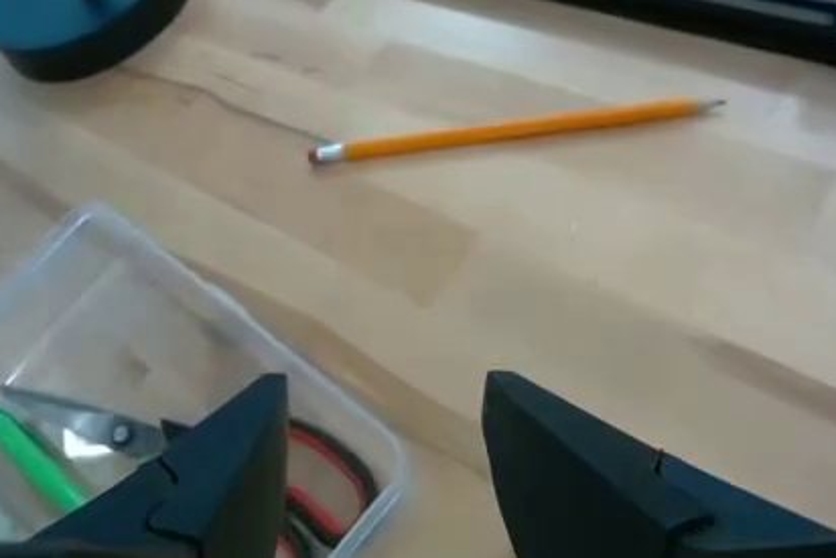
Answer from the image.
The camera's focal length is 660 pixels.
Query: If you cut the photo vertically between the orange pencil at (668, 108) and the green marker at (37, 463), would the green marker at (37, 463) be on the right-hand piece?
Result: No
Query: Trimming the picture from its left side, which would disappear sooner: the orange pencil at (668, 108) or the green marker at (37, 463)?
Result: The green marker
